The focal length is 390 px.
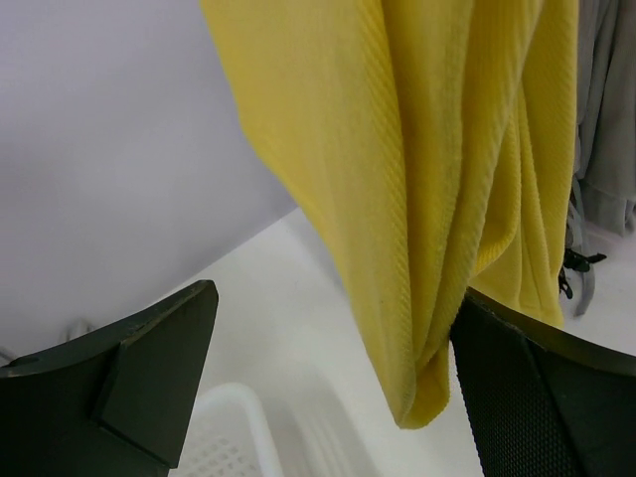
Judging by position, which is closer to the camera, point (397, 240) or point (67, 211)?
point (397, 240)

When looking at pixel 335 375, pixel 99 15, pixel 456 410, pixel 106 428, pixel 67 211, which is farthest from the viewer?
pixel 67 211

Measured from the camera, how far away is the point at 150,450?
0.319ft

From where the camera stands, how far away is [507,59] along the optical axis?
0.241 ft

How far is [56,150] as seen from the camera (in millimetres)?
507

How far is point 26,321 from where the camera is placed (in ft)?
1.940

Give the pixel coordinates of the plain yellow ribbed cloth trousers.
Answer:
(418, 149)

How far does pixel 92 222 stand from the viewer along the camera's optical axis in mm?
567

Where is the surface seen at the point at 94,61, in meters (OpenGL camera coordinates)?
(-0.286, 0.223, -0.480)

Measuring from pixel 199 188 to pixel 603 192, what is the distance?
0.520m

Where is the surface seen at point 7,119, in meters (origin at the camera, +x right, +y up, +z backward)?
(-0.387, 0.146, -0.470)

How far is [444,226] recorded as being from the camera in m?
0.088

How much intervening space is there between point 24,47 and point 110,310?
39.3 cm

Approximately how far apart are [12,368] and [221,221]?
0.597 metres

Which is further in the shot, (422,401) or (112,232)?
(112,232)

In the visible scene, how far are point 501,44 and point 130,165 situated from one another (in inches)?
22.71

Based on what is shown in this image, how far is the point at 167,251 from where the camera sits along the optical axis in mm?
637

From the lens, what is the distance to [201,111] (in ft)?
1.841
